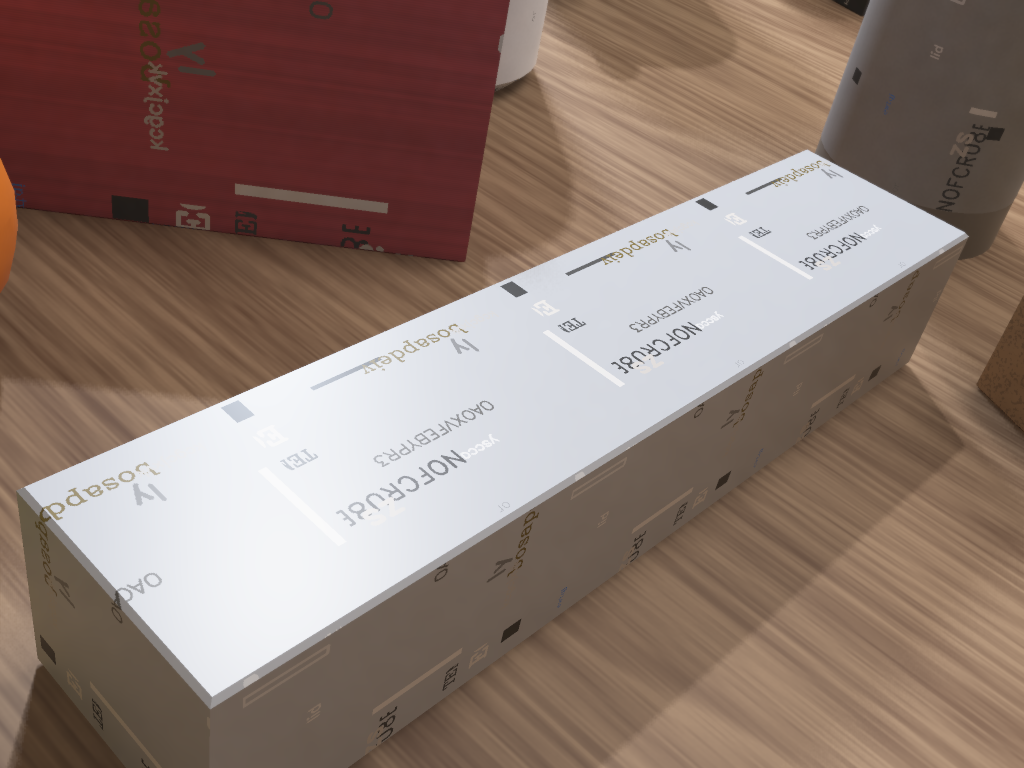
Input: Please give distance of the box seen at <462, 473> from point <323, 207>.
Output: about 11.8cm
Input: Need depth of the box seen at <462, 473> from the camera.
Output: about 16.9cm
Input: Looking at this photo, what's the depth of point <865, 165>?
Output: about 31.4cm
Input: Estimate depth: point <169, 689>.
Output: about 13.9cm
